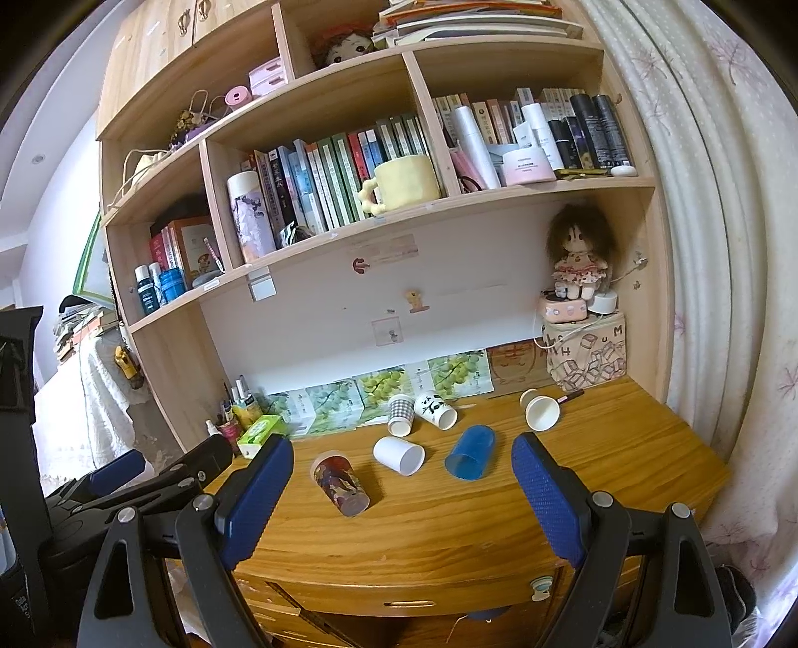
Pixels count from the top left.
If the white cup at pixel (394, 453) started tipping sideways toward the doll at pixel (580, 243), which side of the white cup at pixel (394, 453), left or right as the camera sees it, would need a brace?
right
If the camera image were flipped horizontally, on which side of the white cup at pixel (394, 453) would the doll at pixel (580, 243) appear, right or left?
left
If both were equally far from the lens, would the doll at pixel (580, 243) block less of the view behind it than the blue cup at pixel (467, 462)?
no
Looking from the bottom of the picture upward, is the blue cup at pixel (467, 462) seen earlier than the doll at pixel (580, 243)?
yes
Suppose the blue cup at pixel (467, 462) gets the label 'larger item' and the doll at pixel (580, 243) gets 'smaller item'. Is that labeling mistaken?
yes
